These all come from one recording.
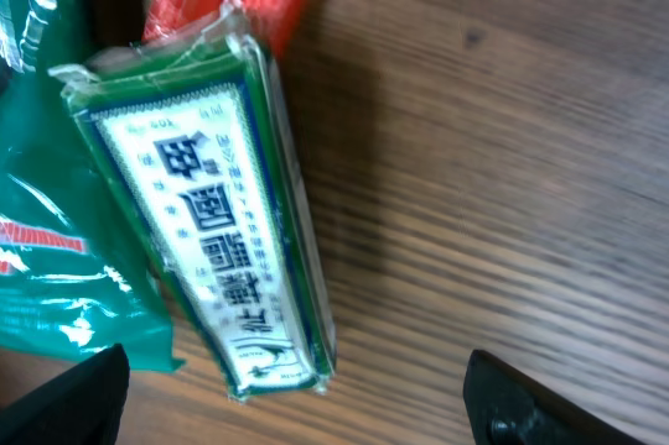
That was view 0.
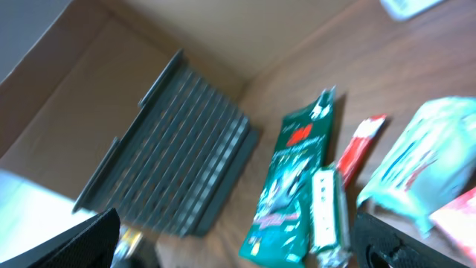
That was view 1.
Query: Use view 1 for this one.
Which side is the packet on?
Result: right
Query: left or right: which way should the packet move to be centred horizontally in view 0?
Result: right
